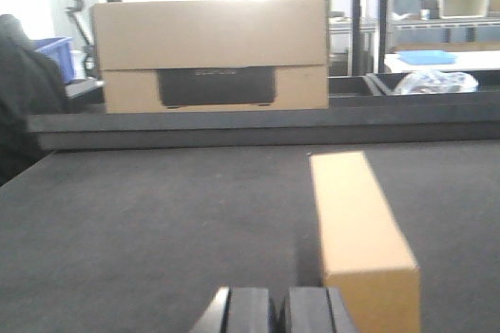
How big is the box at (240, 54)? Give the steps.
Real span ≈ 45.2 cm
Edge pixels: (98, 58), (327, 52)
Span in pixels = √((327 - 98)² + (58 - 52)²) = 229 px
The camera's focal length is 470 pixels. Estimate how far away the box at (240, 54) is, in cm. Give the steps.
Distance from the camera = focal length × real span / span in pixels = 470 × 45.2 / 229 = 92.8 cm
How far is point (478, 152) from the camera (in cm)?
88.8
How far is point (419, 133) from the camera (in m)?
0.959
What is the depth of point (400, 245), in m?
0.295
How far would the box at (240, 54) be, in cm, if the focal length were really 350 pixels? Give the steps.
Distance from the camera = focal length × real span / span in pixels = 350 × 45.2 / 229 = 69.1 cm
